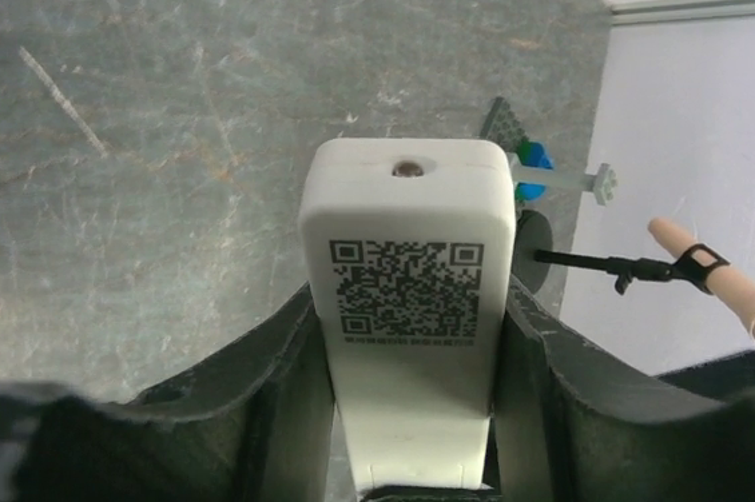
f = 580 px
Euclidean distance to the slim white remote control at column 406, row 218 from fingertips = 6.0 centimeters.
